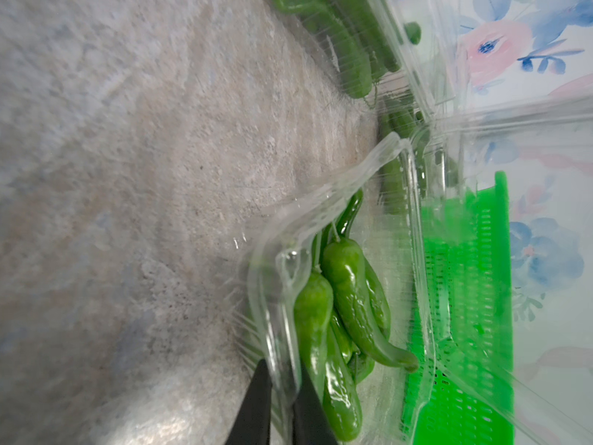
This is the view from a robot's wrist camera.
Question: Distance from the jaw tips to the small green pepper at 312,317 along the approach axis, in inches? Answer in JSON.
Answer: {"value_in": 0.5}

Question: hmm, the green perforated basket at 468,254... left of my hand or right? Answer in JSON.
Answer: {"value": "right"}

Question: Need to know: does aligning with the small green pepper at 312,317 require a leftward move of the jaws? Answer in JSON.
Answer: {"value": false}

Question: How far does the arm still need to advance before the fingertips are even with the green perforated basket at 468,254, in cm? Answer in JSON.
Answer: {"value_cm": 19.4}

